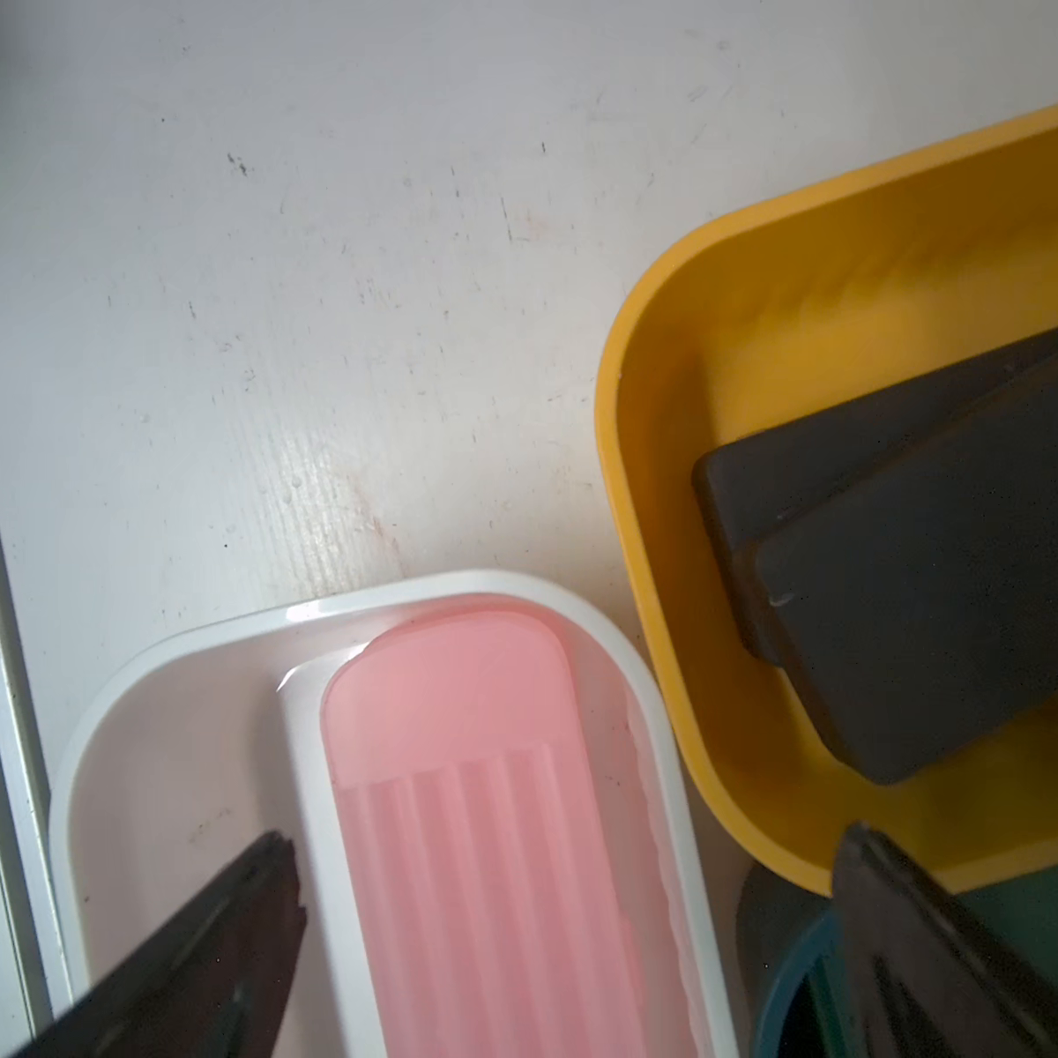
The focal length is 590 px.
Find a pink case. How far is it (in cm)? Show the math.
Pixel: (488, 909)
Opposite edges: (352, 876), (601, 824)
Size in the image = √((601 - 352)² + (876 - 824)²) = 254 px
True size ≈ 8.2 cm
Depth = focal length · true size / size in the image = 590 · 8.2 / 254 = 19.0 cm
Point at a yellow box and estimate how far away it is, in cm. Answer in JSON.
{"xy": [1035, 222], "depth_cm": 19.7}
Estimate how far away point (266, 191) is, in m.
0.220
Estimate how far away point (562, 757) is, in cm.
18.9
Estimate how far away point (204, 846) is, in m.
0.197
